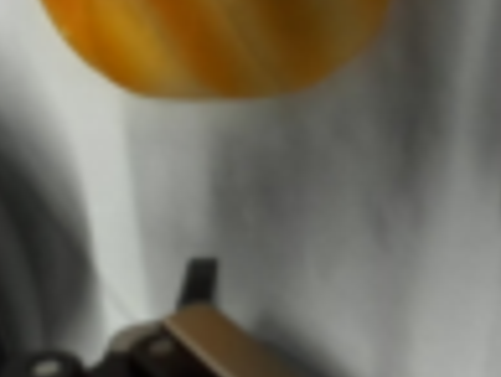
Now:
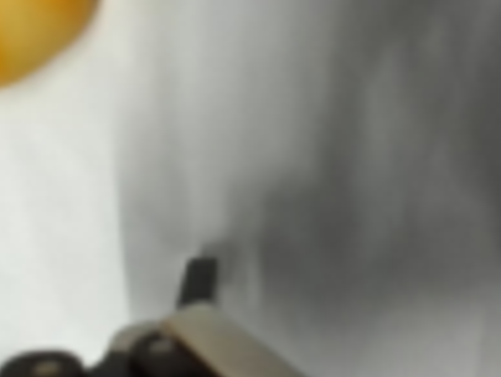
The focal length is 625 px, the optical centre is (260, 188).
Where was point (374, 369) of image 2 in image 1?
out of view
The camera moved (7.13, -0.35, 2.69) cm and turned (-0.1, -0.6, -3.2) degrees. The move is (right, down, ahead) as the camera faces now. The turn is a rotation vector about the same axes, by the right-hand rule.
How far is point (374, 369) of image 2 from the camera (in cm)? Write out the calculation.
Same point in image 1: out of view, so can't triangulate
Depth by eye ≈ 16.5 cm
